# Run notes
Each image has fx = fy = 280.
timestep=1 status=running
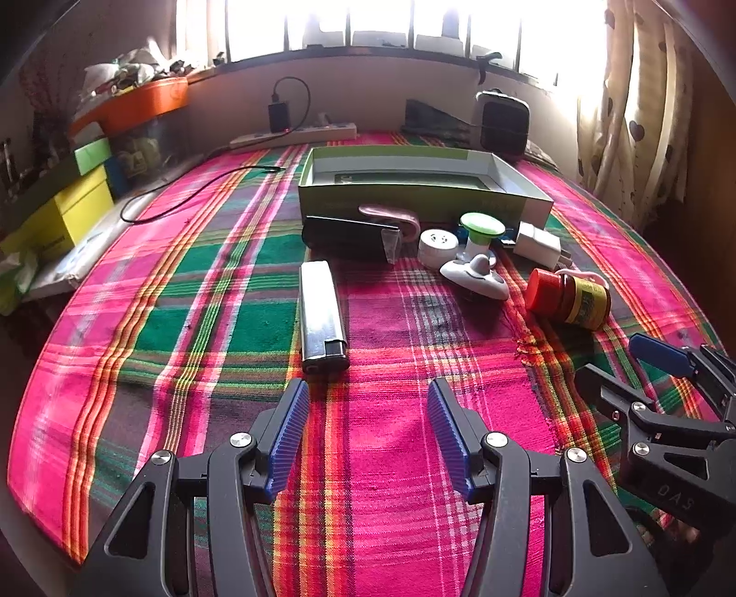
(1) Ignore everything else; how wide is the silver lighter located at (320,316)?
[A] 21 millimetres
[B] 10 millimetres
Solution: A
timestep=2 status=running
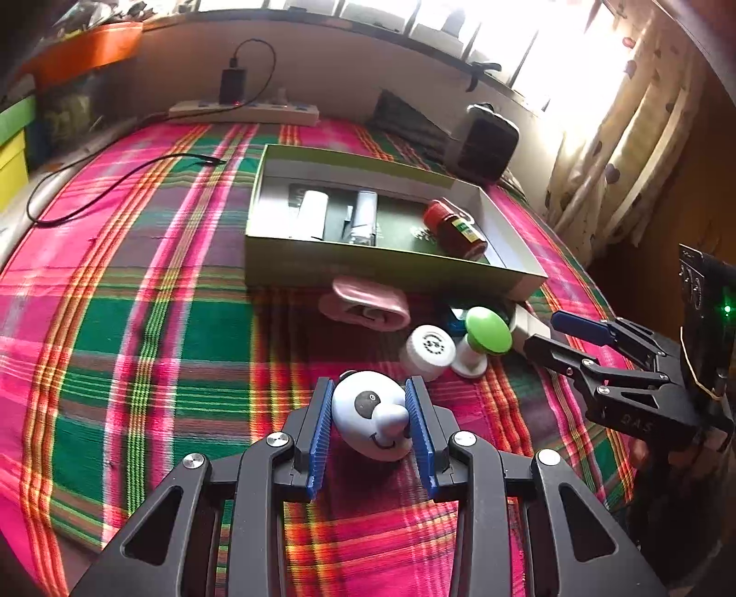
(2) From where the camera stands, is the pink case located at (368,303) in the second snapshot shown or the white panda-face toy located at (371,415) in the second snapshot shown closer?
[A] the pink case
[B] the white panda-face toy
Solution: B
